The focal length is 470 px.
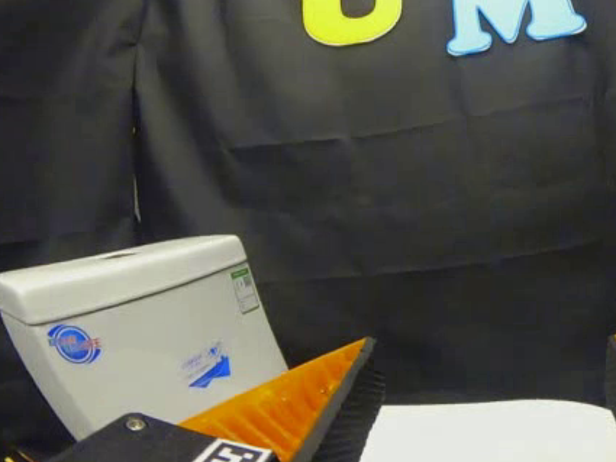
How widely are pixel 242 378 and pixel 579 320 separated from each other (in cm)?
84.7

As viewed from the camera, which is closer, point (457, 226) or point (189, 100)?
point (457, 226)

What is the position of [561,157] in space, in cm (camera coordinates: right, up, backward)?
(59.5, 19.4, -99.4)

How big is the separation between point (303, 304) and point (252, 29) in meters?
0.844

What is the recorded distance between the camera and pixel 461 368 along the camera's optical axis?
44.39 inches

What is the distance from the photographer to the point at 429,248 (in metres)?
1.120

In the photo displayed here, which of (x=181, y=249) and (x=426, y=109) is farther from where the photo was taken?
(x=426, y=109)

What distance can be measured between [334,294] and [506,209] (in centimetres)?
49.6

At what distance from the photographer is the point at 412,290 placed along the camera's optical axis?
1.144 m

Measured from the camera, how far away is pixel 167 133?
4.100 ft

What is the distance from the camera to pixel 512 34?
3.345ft

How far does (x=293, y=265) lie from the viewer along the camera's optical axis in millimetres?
1232

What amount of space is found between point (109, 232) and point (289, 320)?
536 millimetres

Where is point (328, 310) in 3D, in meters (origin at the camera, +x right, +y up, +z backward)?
(0.041, -0.232, -1.218)

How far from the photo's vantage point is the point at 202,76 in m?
1.231

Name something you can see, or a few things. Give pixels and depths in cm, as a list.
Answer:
- black cloth wall (461, 215): 108.8 cm
- white ceramic cistern (135, 323): 48.2 cm

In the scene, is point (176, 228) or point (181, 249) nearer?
point (181, 249)

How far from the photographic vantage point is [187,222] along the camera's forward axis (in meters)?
1.237
